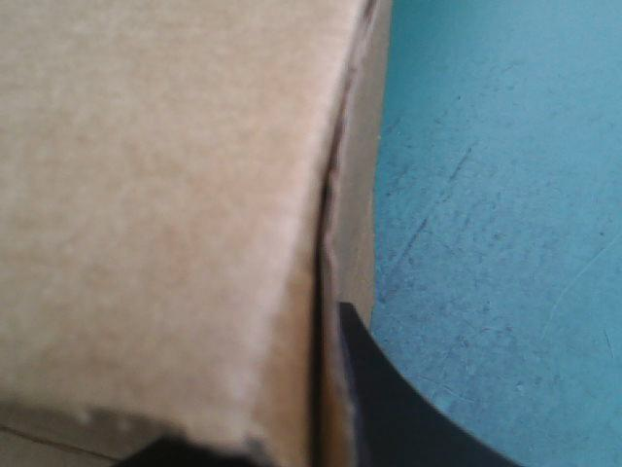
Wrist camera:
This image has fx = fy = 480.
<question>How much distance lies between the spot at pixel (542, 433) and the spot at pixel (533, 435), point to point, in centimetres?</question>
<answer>0.4 cm</answer>
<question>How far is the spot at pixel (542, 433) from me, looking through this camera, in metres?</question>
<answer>0.208 m</answer>
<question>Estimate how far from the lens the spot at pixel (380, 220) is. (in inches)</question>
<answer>10.4 in</answer>
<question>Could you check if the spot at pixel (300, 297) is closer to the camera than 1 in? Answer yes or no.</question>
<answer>No</answer>
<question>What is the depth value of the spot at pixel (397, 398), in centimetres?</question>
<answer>7.8 cm</answer>
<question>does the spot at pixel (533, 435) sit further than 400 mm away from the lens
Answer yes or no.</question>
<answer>No</answer>
